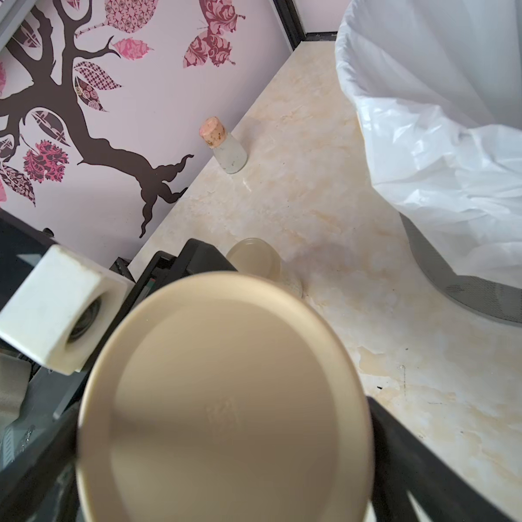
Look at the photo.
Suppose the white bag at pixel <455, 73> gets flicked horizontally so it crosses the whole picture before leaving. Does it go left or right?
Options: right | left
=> left
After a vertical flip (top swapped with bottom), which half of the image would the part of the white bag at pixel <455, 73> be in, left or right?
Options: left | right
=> right
